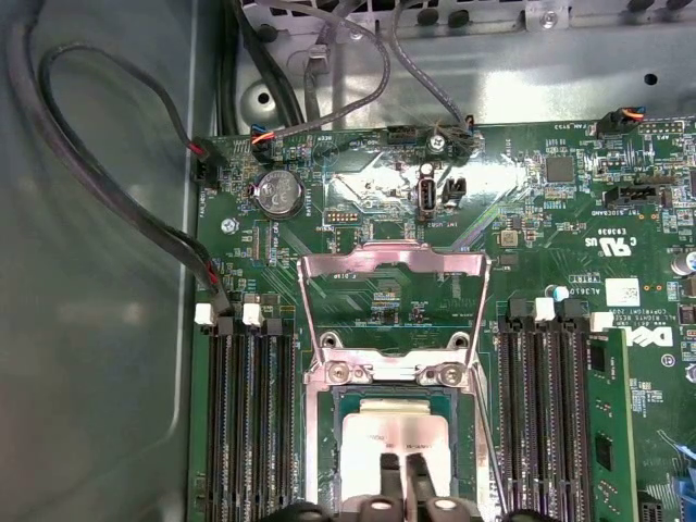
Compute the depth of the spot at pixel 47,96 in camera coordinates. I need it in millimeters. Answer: Roughly 109 mm
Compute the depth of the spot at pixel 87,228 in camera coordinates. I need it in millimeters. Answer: Roughly 133 mm
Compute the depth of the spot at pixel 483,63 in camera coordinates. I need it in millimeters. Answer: Roughly 208 mm
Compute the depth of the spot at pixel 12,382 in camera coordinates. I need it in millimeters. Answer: Roughly 105 mm
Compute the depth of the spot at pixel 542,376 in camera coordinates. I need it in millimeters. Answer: Roughly 172 mm
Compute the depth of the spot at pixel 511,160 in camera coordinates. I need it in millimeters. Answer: Roughly 187 mm
